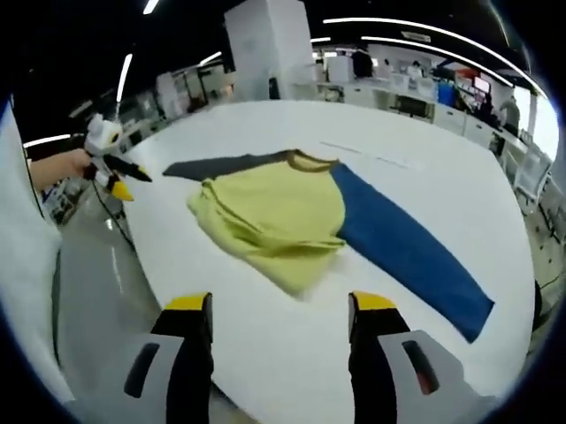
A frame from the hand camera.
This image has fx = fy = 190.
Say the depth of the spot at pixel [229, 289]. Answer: approx. 0.244 m
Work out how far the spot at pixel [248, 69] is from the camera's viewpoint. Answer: approx. 2.470 m
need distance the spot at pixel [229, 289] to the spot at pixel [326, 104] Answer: approx. 1.085 m
